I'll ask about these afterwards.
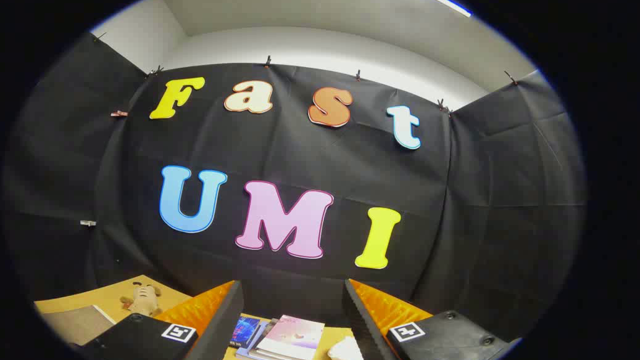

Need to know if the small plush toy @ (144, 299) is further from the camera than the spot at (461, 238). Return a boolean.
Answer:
False
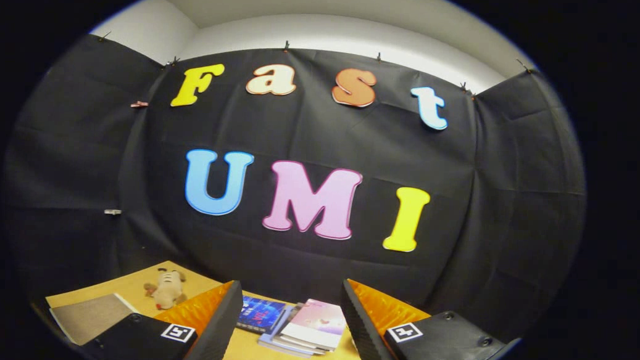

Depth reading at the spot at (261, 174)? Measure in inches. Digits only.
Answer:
32.2
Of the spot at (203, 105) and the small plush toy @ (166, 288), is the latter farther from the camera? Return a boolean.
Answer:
False
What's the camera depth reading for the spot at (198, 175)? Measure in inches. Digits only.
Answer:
32.5
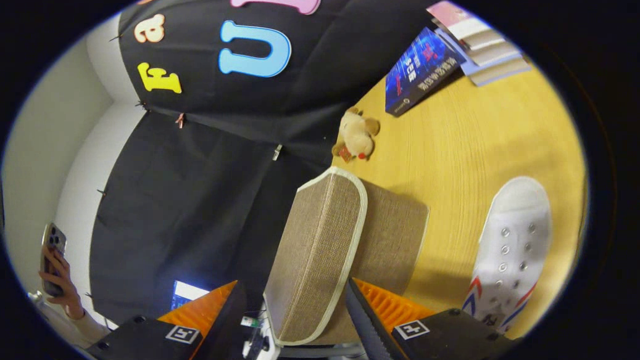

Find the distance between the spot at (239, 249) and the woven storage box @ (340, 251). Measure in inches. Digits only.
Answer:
37.6
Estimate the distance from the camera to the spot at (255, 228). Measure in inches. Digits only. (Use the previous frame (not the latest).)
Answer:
30.8
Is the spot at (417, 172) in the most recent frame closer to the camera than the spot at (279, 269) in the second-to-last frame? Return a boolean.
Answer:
True
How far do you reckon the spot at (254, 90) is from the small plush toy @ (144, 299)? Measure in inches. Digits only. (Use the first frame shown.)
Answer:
46.5
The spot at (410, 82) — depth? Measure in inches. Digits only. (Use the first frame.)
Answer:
44.1
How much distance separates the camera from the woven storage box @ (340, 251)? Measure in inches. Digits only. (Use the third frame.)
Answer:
8.0
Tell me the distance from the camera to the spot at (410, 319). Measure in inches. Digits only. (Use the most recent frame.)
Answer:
2.9
